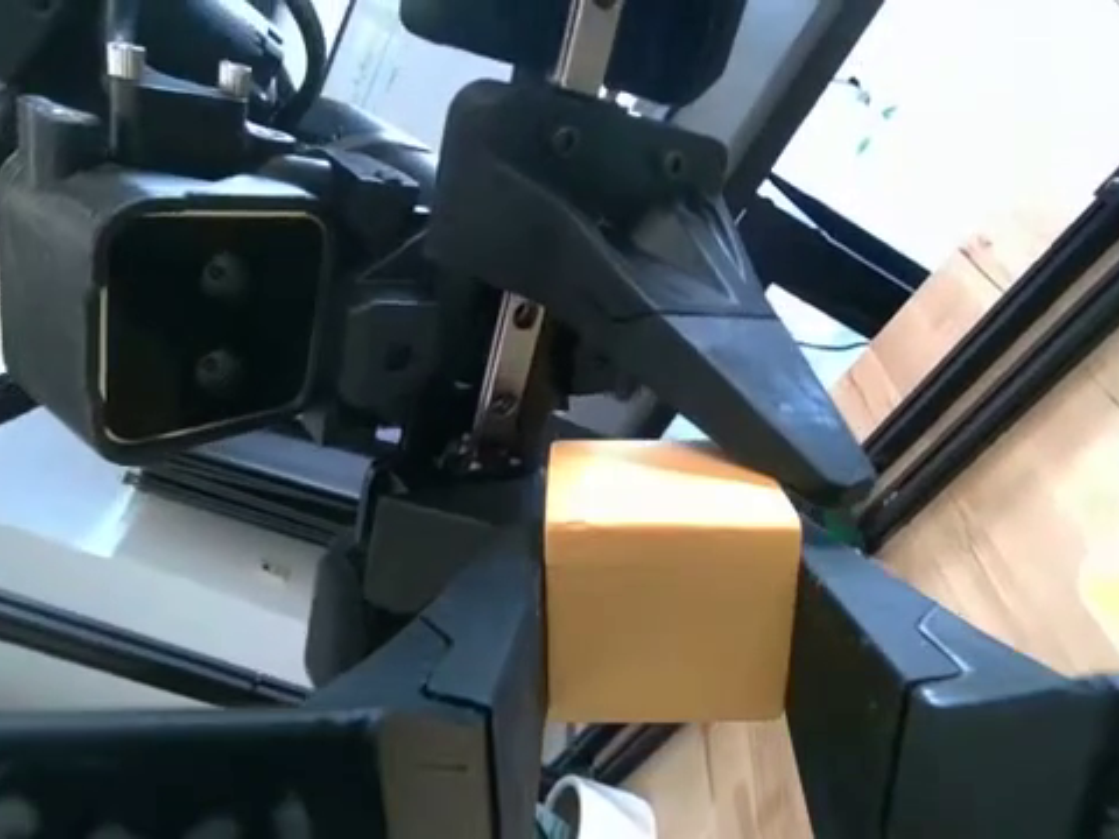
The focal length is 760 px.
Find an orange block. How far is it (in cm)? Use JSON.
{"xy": [672, 525], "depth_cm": 9.0}
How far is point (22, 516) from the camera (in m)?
2.381
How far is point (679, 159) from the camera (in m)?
0.152
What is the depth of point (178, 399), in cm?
14.4
